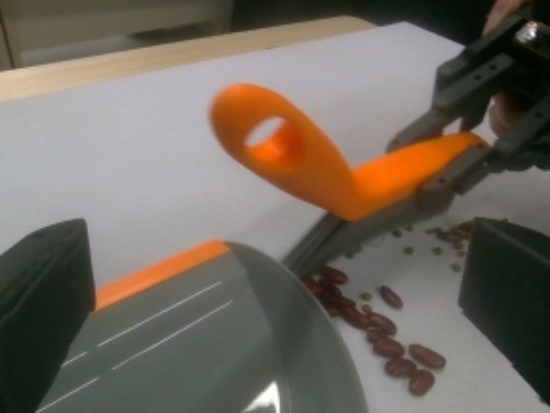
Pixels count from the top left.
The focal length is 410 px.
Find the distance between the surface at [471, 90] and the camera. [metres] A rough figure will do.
0.23
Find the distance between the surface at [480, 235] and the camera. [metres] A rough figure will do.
0.09
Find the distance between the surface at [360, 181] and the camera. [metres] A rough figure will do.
0.19
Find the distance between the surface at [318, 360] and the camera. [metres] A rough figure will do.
0.18
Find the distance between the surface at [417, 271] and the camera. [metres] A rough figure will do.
0.26
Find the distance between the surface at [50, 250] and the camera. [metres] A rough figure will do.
0.07
